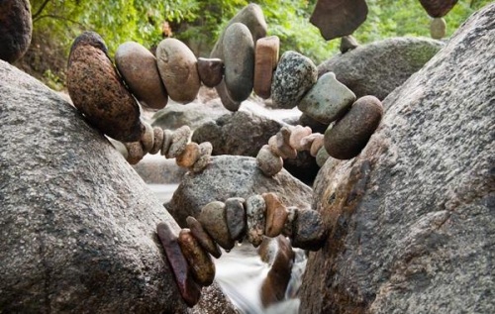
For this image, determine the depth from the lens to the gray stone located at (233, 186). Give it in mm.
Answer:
Looks like 2670 millimetres.
